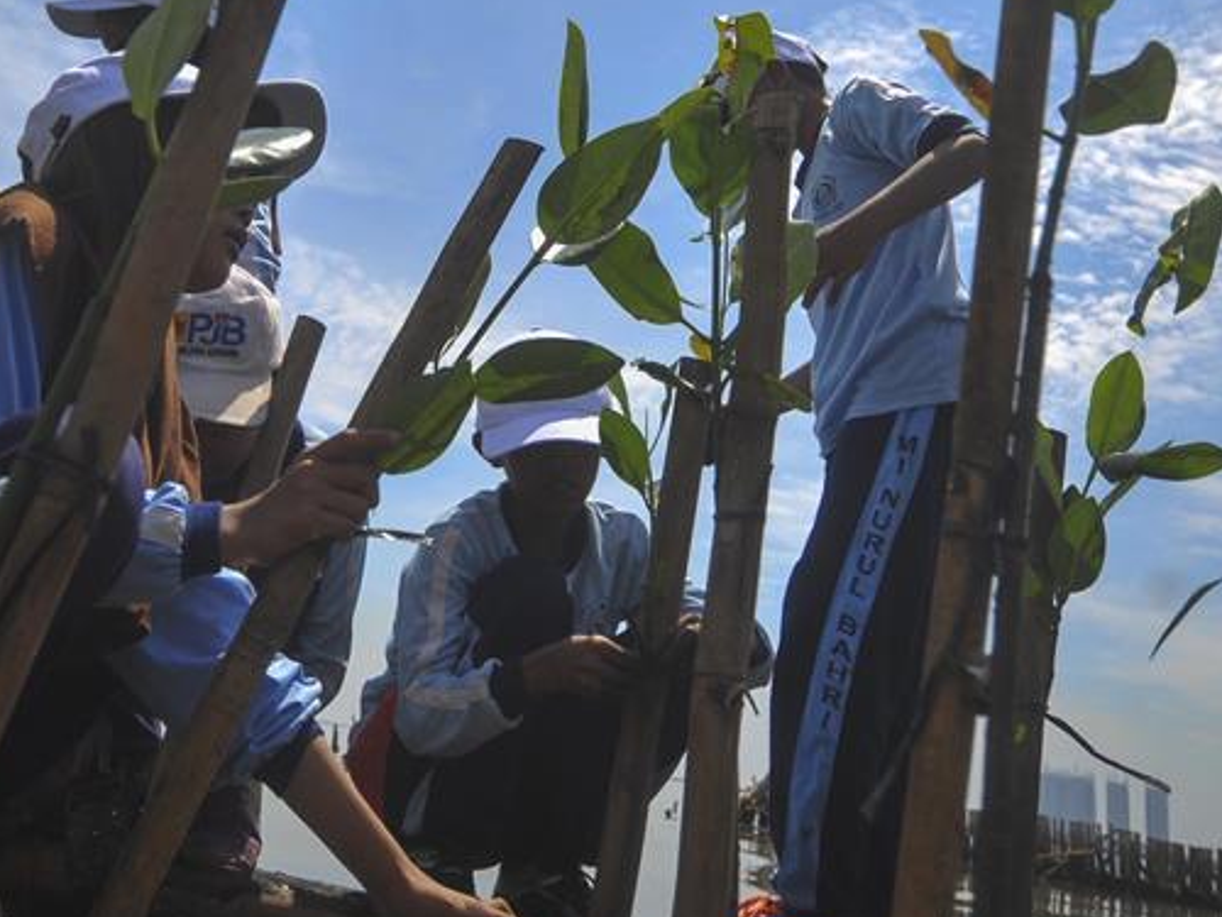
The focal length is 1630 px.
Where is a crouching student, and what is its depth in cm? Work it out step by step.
Position in the image: (519, 671)
Edges: (499, 896), (553, 402)
Size in pixels = √((553 - 499)² + (896 - 402)²) = 497 px
Real size ≈ 74.8 cm
Depth = focal length × real size / size in pixels = 1630 × 74.8 / 497 = 245.3 cm
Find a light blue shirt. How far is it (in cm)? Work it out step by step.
Position in the image: (903, 275)
Edges: (878, 84), (883, 412)
Size in pixels = √((883 - 878)² + (412 - 84)²) = 328 px
Real size ≈ 47.3 cm
Depth = focal length × real size / size in pixels = 1630 × 47.3 / 328 = 235.1 cm
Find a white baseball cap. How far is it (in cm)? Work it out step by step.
Position in the image: (113, 91)
Edges: (30, 111), (323, 125)
Size in pixels = √((323 - 30)² + (125 - 111)²) = 293 px
Real size ≈ 29.9 cm
Depth = focal length × real size / size in pixels = 1630 × 29.9 / 293 = 166.3 cm
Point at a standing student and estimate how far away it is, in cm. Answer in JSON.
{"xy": [863, 514], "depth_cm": 221.7}
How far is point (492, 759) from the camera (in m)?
2.421
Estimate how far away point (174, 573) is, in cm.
155.0
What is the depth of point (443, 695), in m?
2.395
